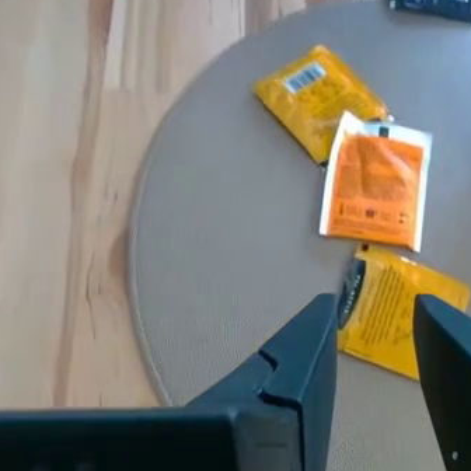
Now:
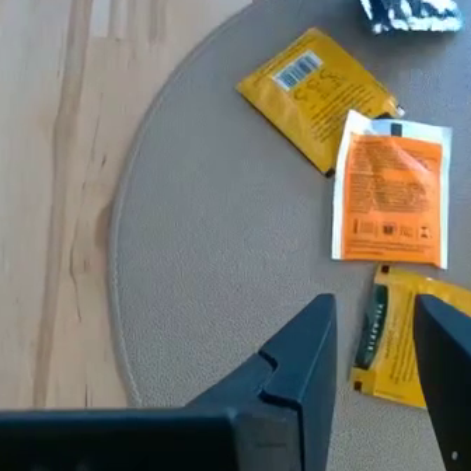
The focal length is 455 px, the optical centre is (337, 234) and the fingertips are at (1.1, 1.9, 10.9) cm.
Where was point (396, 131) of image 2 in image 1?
[384, 133]
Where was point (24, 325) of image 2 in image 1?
[45, 345]
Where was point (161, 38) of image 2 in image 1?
[166, 87]
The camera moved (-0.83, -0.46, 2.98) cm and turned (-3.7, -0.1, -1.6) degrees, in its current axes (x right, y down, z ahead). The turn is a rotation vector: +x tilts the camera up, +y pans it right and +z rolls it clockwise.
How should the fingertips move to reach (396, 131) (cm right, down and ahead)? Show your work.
Match in image 1: (384, 133)
Lens distortion: too large to triangulate
Depth: about 25.6 cm
Right of the camera = (x - centre x) * depth / focal length = (396 - 337) * 25.6 / 455 = 3.3 cm
Down from the camera = (y - centre y) * depth / focal length = (131 - 234) * 25.6 / 455 = -5.8 cm
From the fingertips = (right, down, depth) - fingertips = (3.3, -5.8, 25.6) - (1.1, 1.9, 10.9) = (2.2, -7.7, 14.7) cm
Would the fingertips close on that exact spot? no
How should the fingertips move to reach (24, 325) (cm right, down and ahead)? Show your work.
Match in image 1: (45, 345)
Lens distortion: small
Corrected for the turn = (45, 345) rotated by (3.7, 0.1, 1.6) degrees = (47, 306)
Disparity in x = 47 - 24 = 23 px
Pixels from centre = 47 - 337 = -290 px
Depth = (focal length * move right - pixels from centre * move ahead) / disparity = (455 * (-0.83) - (-290) * 2.98) / 23 = (-377.65 - (-864.2)) / 23 = 486.55 / 23 = 21.2 cm
Right of the camera: about -14.8 cm
Down from the camera: about 4.3 cm
From the fingertips = (right, down, depth) - fingertips = (-14.8, 4.3, 21.2) - (1.1, 1.9, 10.9) = (-15.9, 2.4, 10.3) cm
Would the fingertips close on that exact spot? no
